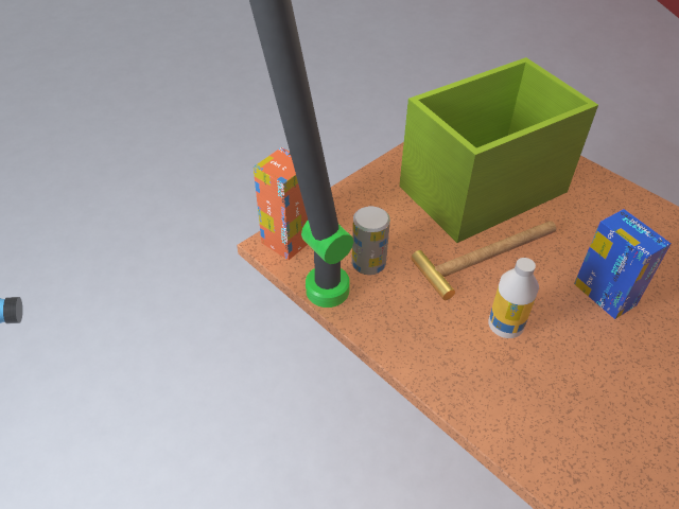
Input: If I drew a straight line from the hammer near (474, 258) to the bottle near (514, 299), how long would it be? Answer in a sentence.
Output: I'd say 185 millimetres.
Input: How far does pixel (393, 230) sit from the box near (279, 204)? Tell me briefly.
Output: Approximately 268 millimetres.
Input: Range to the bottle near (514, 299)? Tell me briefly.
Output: 1043 millimetres, roughly.
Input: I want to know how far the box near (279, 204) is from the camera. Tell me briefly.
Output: Approximately 1140 millimetres.
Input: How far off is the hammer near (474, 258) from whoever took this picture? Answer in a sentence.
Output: It's 1214 millimetres away.
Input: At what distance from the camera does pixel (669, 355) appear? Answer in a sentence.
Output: That's 1095 millimetres.
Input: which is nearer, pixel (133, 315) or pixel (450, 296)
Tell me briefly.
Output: Pixel (450, 296).
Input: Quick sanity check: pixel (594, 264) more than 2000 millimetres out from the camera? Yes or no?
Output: No.
